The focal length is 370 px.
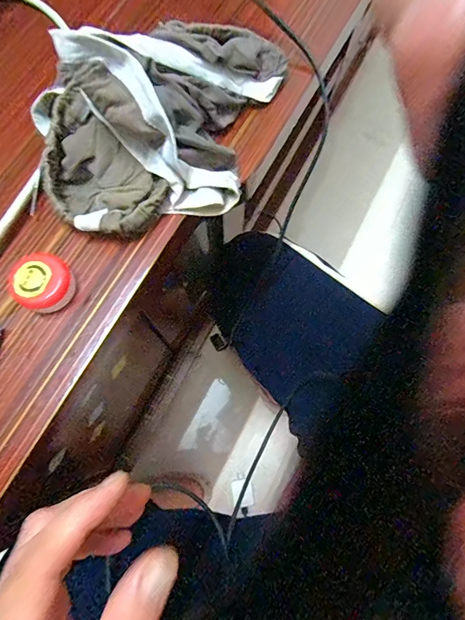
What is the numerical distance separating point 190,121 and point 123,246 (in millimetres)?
108

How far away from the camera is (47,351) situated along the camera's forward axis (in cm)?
26.3

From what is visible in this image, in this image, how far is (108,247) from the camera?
0.291 metres

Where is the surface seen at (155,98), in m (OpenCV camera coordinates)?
(-0.051, -0.140, 0.246)

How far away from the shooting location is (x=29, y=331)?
0.878 ft

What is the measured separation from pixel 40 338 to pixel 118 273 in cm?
7.3

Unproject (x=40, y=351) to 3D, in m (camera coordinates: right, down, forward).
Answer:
(-0.136, 0.029, 0.263)

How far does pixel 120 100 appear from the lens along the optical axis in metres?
0.251

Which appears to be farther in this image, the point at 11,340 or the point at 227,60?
the point at 227,60

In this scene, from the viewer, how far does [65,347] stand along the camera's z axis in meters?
0.266

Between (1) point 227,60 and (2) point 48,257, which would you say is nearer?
(2) point 48,257

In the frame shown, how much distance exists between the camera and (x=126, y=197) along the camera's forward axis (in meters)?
0.281

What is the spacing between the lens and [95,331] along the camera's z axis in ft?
0.888

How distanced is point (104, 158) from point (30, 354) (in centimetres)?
15.6

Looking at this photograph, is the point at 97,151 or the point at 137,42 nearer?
the point at 137,42

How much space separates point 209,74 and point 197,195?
3.80 inches

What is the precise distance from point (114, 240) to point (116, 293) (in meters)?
0.043

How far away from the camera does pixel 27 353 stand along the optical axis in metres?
0.263

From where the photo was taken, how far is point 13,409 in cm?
25.5

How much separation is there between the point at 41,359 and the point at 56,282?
2.19 inches

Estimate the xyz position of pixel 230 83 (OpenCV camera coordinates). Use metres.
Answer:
(-0.001, -0.186, 0.306)
